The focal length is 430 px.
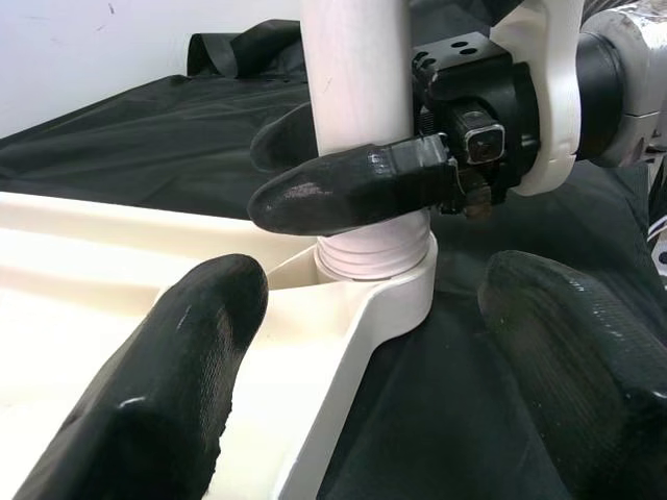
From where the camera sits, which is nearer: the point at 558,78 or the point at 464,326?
the point at 558,78

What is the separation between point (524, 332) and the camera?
8.2cm

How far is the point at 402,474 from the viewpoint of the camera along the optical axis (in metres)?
0.143

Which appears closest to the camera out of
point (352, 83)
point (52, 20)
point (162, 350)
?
point (162, 350)

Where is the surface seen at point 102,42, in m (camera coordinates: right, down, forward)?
(-0.296, -0.259, 0.531)

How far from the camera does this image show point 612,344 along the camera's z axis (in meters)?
0.062

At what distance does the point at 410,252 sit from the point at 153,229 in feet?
0.438

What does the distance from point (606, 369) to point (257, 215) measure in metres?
0.103

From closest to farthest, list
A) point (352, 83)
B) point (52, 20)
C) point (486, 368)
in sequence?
point (352, 83) < point (486, 368) < point (52, 20)

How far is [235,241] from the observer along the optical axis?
20.3 centimetres

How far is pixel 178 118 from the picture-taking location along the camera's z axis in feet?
1.456

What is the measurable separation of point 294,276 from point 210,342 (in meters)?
0.116

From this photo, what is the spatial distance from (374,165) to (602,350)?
7.8 cm

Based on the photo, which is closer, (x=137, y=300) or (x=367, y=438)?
(x=367, y=438)

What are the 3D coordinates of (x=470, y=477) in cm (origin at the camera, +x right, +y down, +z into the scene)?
(4.5, 7.8, 14.1)

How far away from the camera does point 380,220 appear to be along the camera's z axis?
130 mm

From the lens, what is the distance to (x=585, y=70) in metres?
0.143

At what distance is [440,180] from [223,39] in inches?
21.62

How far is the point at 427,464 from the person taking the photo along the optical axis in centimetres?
14.6

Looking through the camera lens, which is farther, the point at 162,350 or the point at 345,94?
the point at 345,94

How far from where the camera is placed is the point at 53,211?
0.239 metres

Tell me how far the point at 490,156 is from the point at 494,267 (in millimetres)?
48

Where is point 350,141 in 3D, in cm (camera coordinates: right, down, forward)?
(0.4, -3.3, 13.4)
